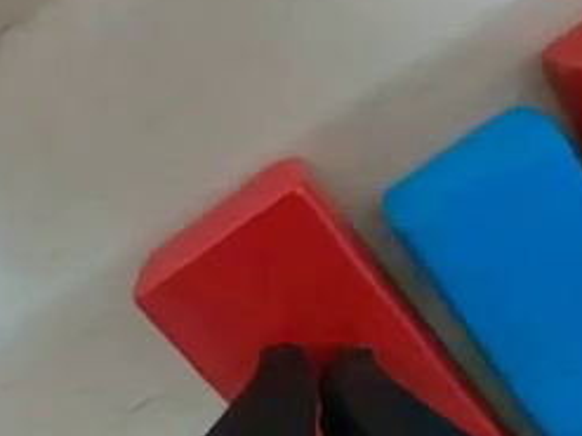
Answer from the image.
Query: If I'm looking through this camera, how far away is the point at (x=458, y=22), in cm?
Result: I'd say 10.6 centimetres.
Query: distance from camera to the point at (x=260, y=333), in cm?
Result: Around 10.5 centimetres.
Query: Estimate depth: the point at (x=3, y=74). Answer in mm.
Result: Approximately 103 millimetres.
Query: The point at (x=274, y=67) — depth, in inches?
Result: 4.2 inches or so.
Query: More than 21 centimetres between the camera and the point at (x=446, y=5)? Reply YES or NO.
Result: NO.
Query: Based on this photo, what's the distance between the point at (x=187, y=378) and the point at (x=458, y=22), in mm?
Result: ~68 millimetres
